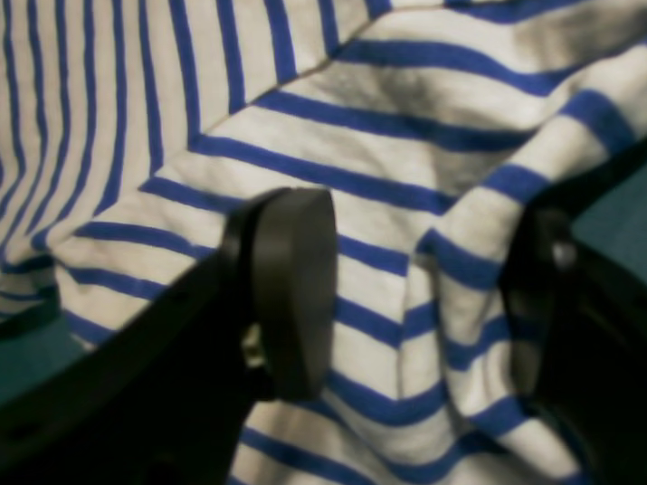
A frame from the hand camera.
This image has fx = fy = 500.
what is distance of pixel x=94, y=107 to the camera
about 18.7 centimetres
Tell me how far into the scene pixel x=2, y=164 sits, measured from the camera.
about 21.8 centimetres
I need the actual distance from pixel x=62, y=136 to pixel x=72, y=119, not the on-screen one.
about 0.8 centimetres
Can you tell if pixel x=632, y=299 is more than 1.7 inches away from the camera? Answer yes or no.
yes
